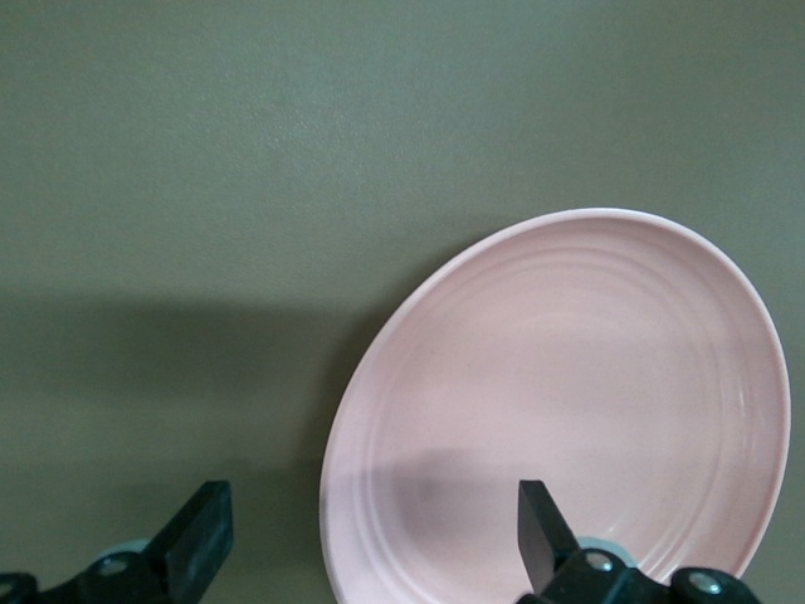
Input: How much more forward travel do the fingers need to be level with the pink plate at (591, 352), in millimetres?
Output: About 40 millimetres
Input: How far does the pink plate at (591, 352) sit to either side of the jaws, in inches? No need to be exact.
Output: Right: 3 inches
